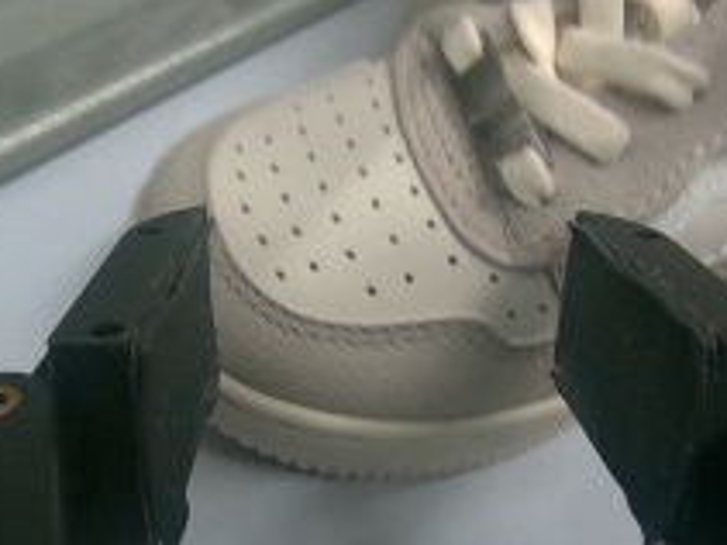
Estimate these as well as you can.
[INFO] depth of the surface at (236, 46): 183 mm
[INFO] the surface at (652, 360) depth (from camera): 78 mm
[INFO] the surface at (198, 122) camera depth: 171 mm
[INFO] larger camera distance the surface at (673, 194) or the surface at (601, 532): The surface at (601, 532)
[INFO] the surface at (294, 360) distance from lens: 109 mm
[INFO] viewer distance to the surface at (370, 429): 114 mm
